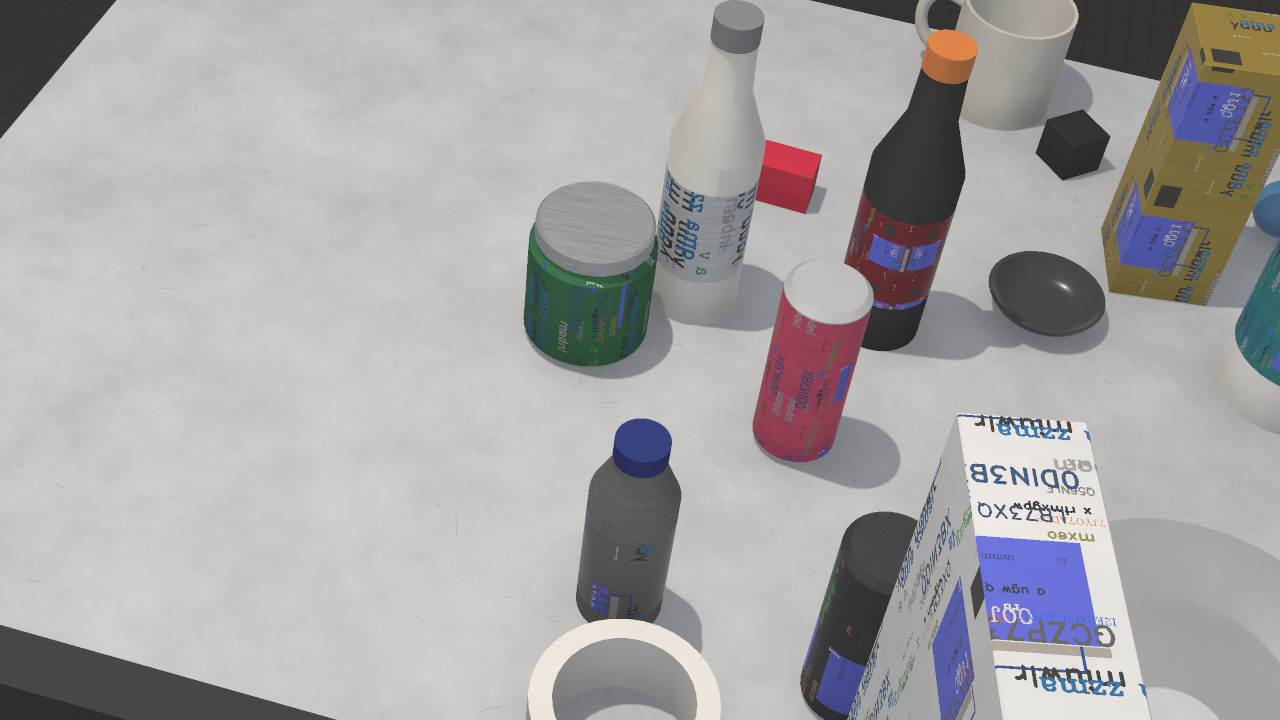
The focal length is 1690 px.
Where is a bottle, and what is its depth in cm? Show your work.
Pixel: (913, 194)
Opposite edges: (866, 176), (956, 203)
Size in the image = √((956 - 866)² + (203 - 176)²) = 94 px
True size ≈ 5.8 cm
Distance from the camera = focal length × true size / size in the image = 1690 × 5.8 / 94 = 104.3 cm
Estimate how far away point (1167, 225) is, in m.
1.152
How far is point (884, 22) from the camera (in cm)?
140.2
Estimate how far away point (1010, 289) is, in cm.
118.7
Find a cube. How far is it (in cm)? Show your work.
Pixel: (1072, 144)
Opposite edges: (1047, 119), (1097, 169)
Size in the image = √((1097 - 1047)² + (169 - 119)²) = 71 px
True size ≈ 5.7 cm
Distance from the camera = focal length × true size / size in the image = 1690 × 5.7 / 71 = 135.7 cm
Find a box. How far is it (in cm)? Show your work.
Pixel: (1197, 158)
Opposite edges: (1147, 297), (1261, 13)
Size in the image = √((1261 - 1147)² + (297 - 13)²) = 306 px
True size ≈ 21.1 cm
Distance from the camera = focal length × true size / size in the image = 1690 × 21.1 / 306 = 116.5 cm
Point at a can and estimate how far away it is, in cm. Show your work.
Pixel: (811, 359)
Opposite edges: (769, 350), (853, 371)
Size in the image = √((853 - 769)² + (371 - 350)²) = 87 px
True size ≈ 5.2 cm
Distance from the camera = focal length × true size / size in the image = 1690 × 5.2 / 87 = 101.0 cm
